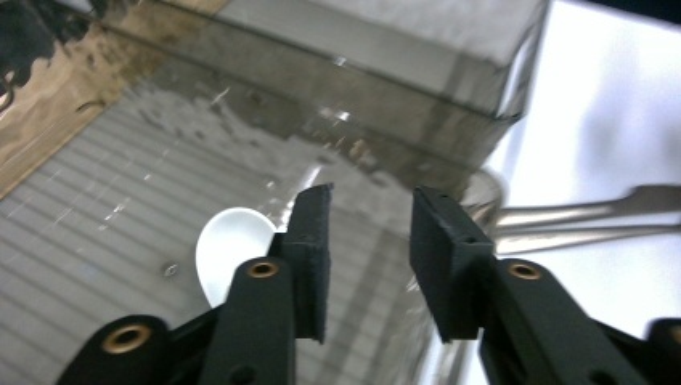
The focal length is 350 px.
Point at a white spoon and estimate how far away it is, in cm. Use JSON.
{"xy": [236, 235], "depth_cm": 17.7}
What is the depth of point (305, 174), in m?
0.198
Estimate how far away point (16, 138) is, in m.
0.202
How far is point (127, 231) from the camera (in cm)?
19.4
